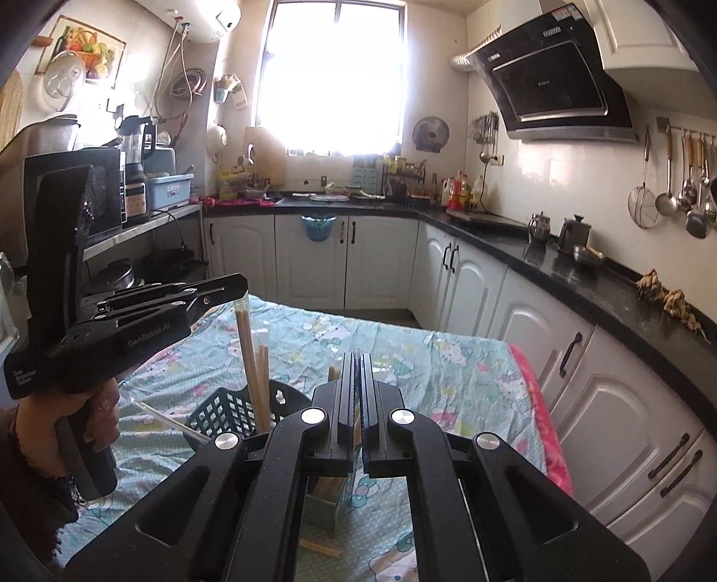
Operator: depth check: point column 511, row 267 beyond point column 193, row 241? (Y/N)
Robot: N
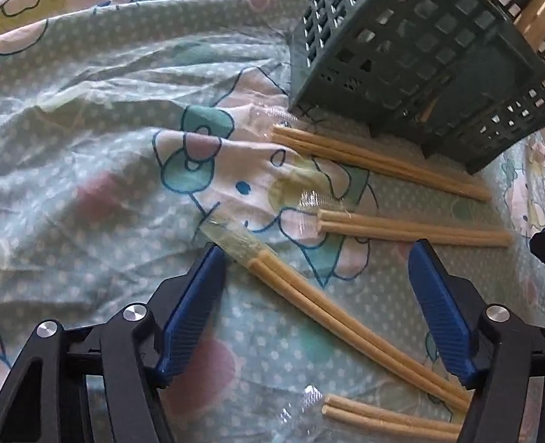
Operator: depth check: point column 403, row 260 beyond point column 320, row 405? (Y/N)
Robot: Y
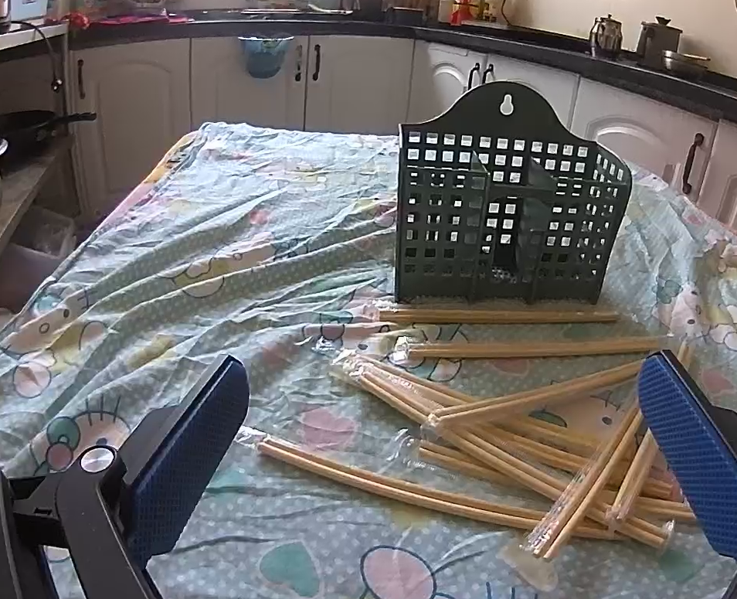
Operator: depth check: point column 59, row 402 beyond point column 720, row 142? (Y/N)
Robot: N
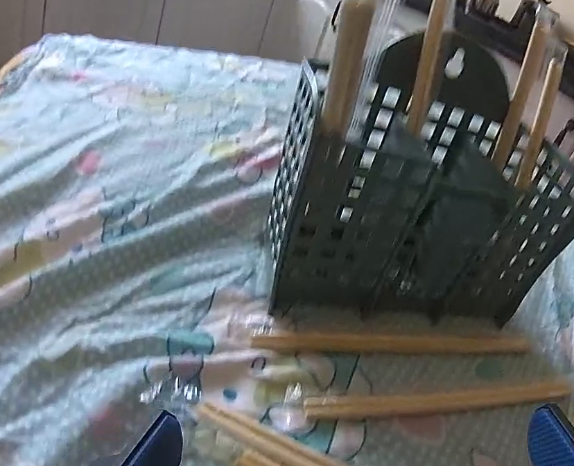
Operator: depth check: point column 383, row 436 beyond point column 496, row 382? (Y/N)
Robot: N
